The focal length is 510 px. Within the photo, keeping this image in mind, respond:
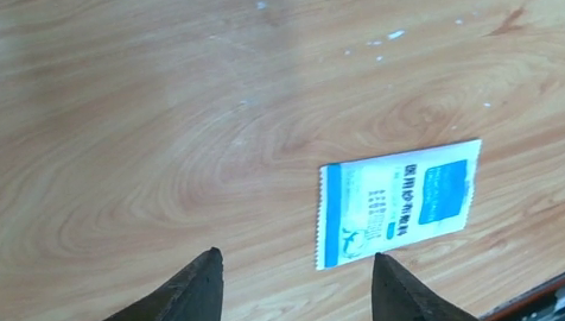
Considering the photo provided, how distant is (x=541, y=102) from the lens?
30.7 cm

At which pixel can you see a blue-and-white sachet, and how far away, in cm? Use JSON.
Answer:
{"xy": [397, 202], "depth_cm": 28.1}

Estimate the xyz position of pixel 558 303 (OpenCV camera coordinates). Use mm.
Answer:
(225, 116, 400)

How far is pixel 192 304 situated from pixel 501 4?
23.7 centimetres

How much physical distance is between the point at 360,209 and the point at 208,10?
0.13m

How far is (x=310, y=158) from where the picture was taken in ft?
0.82

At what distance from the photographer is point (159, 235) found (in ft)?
0.75

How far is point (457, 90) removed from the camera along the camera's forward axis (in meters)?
0.28

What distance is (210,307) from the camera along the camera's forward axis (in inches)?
4.81

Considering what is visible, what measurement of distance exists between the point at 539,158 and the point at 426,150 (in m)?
0.10

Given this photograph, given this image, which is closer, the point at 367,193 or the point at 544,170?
the point at 367,193

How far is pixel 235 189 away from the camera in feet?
0.78

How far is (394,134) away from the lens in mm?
266

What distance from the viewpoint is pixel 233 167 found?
0.762ft

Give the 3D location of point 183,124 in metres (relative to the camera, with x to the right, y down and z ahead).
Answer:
(-0.041, -0.015, 0.216)

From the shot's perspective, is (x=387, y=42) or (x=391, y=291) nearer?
(x=391, y=291)

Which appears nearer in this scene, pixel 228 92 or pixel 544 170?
pixel 228 92

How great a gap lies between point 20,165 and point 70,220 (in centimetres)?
2.9
